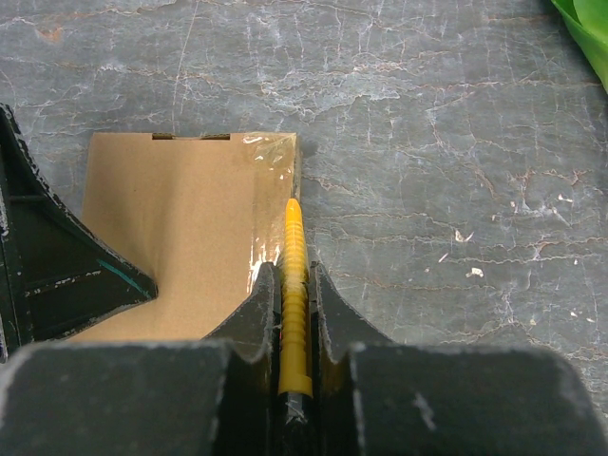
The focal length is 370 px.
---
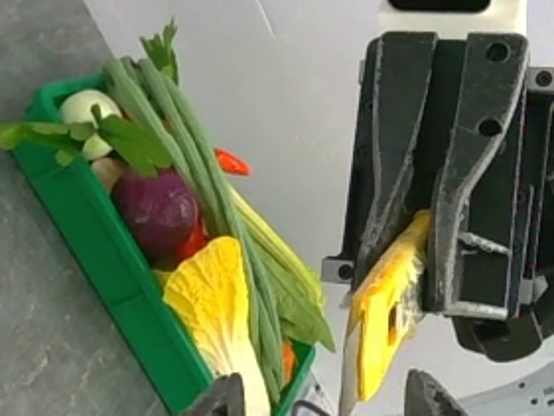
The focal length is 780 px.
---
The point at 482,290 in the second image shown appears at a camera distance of 10 inches.
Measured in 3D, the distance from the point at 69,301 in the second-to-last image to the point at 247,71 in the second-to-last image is 7 inches.
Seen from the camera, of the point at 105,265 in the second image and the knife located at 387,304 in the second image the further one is the point at 105,265 in the second image.
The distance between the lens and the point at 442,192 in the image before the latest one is 10 inches.
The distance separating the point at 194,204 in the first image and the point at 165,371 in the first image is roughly 8 inches.
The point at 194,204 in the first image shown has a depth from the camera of 9 inches.
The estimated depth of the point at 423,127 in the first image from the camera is 10 inches.
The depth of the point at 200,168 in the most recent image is 26 inches.
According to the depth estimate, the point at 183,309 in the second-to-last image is 8 inches from the camera.
